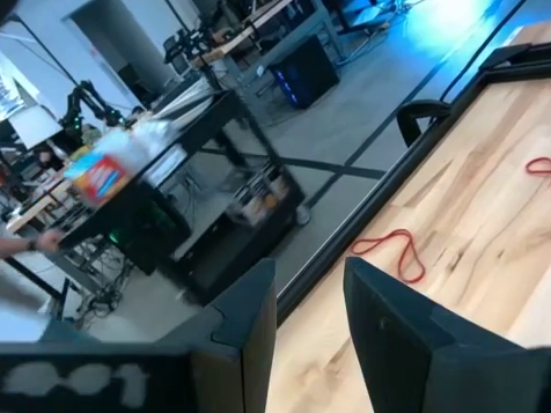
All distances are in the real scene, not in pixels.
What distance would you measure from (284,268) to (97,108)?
8.029 feet

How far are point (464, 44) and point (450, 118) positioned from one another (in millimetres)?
2693

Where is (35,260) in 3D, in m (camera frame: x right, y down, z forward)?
(-1.995, 0.453, 3.107)

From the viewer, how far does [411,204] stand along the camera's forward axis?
51.8cm

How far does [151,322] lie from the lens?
7.699ft

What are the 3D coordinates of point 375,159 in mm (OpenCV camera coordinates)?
(620, -293, 2317)

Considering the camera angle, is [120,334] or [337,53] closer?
[120,334]

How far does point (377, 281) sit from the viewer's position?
3.44 inches

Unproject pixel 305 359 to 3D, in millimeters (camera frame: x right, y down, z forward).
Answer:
(34, 174, 424)

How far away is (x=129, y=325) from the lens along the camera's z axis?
2467mm

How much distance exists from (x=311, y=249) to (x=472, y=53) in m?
1.899

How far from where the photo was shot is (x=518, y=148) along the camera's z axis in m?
0.485

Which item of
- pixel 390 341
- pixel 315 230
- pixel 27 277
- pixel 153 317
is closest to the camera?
pixel 390 341

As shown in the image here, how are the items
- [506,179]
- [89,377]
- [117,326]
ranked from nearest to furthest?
[89,377] → [506,179] → [117,326]

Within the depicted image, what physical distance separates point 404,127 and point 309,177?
1.931 metres

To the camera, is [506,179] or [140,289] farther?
[140,289]

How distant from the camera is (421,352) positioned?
62mm

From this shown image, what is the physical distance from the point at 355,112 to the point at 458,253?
269.9 centimetres

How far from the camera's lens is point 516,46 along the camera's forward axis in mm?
632

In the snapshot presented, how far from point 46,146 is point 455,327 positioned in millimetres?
3119

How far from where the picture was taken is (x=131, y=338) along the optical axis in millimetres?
2337

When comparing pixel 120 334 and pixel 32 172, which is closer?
pixel 120 334

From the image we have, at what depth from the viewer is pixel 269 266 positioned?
98 millimetres
